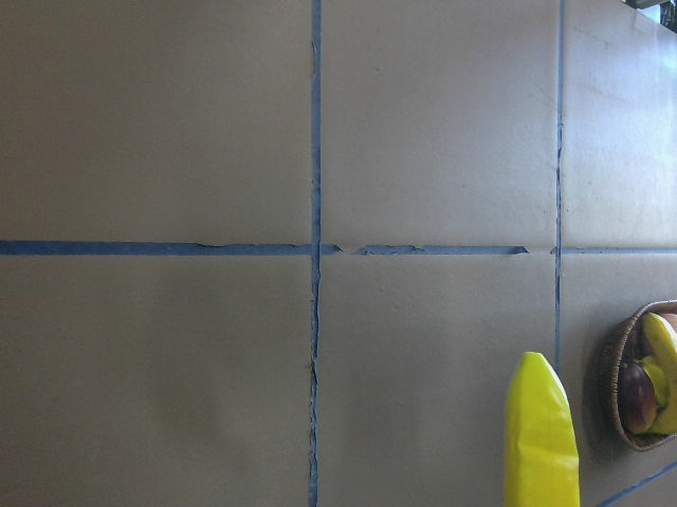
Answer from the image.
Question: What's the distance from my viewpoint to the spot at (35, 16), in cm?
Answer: Somewhere near 33.5 cm.

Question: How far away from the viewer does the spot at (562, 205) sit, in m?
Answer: Depth: 0.690 m.

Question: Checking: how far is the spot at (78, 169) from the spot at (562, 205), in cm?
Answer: Roughly 60.3 cm.

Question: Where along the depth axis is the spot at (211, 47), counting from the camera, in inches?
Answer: Close to 15.9 in.

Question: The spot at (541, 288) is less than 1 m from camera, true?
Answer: yes

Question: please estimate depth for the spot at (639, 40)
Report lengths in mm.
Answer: 818 mm from the camera.

